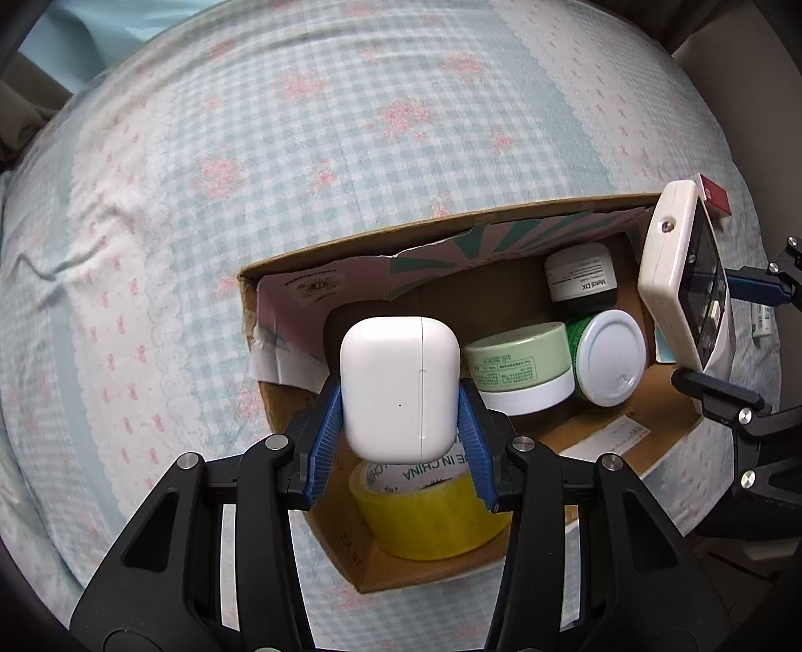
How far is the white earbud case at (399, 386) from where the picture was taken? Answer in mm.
Roughly 104 millimetres
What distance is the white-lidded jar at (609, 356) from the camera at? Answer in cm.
Roughly 18.1 centimetres
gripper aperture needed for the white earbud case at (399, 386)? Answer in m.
Roughly 0.042 metres
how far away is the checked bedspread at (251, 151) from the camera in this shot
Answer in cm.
Roughly 20.4 centimetres
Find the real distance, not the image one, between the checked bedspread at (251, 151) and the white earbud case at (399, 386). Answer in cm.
Roughly 22.9 centimetres
